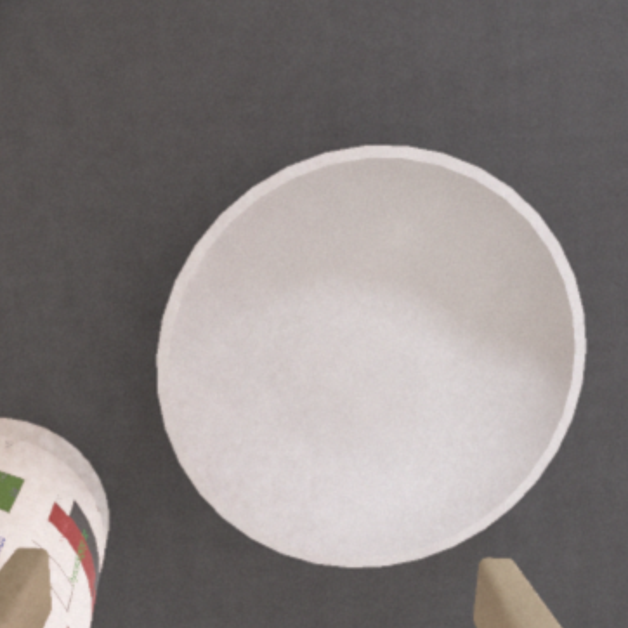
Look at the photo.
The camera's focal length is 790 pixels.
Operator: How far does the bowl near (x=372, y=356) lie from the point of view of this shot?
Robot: 24.2 cm.
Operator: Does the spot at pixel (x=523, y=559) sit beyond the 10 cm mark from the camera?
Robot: Yes.
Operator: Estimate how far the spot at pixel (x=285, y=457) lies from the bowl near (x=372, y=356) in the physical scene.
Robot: 4.1 cm.
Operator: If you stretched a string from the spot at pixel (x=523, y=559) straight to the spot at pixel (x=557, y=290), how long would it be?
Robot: 10.0 cm.
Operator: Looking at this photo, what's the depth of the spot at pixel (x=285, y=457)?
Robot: 24.1 cm.
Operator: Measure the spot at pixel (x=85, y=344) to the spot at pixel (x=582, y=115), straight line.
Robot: 16.2 cm.
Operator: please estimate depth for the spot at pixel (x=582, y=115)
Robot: 24.2 cm.
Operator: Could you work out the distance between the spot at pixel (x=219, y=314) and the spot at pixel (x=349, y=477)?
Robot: 6.6 cm.
